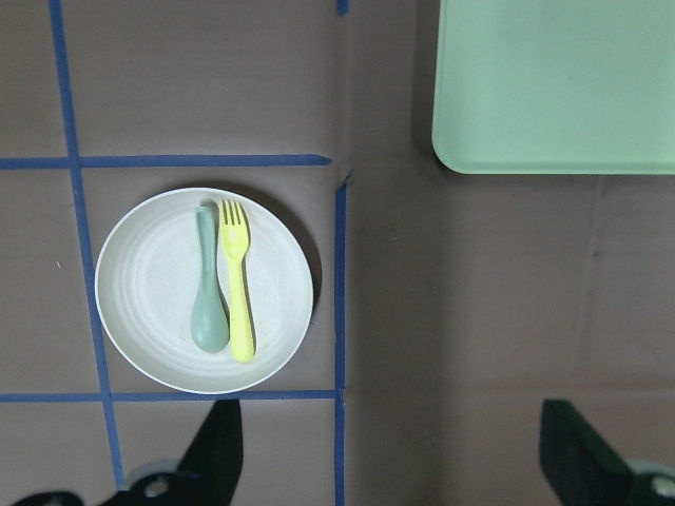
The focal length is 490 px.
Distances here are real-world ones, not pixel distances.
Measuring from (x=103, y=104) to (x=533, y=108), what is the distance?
1.260ft

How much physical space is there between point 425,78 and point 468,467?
1.337ft

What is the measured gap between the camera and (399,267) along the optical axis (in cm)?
48.2

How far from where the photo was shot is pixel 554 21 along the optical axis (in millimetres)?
417

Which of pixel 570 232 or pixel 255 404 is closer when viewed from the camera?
pixel 570 232

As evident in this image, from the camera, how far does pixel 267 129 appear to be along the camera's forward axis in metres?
0.447

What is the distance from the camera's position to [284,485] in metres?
0.552

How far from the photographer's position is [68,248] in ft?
1.585

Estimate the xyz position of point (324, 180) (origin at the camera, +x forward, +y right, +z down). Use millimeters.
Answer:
(460, -20, -67)

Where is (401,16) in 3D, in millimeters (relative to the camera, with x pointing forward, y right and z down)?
(419, 47, -201)

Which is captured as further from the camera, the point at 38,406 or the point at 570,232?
the point at 38,406

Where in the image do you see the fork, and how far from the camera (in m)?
[240,285], 0.479 m

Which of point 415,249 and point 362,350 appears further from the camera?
point 362,350

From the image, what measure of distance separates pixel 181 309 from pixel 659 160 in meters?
0.476

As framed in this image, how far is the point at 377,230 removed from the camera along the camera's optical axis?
1.549 ft

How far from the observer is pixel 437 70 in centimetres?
43.1

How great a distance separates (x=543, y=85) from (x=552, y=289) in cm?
19.2

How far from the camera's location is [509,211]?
1.523 ft
